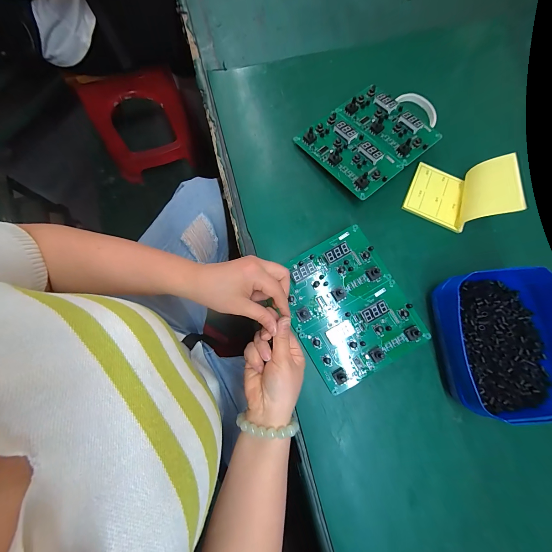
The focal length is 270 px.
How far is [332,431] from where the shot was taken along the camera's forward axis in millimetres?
388

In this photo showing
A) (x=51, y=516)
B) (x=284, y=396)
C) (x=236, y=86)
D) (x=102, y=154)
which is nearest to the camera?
(x=51, y=516)

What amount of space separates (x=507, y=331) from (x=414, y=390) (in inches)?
6.42

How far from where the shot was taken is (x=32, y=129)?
1.153 meters

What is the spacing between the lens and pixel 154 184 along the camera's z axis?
46.86 inches

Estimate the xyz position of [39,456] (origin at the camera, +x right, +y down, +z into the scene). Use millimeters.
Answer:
(-136, 104, 157)

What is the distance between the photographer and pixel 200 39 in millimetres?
525

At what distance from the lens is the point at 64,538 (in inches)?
5.73

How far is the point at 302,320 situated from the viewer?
40.3 cm

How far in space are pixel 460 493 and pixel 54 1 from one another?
1181 mm

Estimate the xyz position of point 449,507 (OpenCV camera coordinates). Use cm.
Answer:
(23.8, 31.8, 37.6)

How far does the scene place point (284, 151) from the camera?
0.484 metres

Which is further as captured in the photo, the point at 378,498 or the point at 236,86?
the point at 236,86

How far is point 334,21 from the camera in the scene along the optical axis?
581 mm

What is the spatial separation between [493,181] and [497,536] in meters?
0.505

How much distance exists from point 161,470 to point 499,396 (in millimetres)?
431

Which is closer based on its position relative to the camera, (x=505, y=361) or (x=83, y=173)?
(x=505, y=361)

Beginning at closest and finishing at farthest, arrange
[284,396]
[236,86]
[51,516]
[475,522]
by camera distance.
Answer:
1. [51,516]
2. [284,396]
3. [475,522]
4. [236,86]

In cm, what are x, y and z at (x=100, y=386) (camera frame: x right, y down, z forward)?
(-13.0, 8.1, 20.2)

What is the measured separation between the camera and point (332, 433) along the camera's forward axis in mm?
388

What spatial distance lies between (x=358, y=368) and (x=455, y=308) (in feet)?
0.543

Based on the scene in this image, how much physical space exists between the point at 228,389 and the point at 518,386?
1.506ft

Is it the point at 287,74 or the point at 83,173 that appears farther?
the point at 83,173
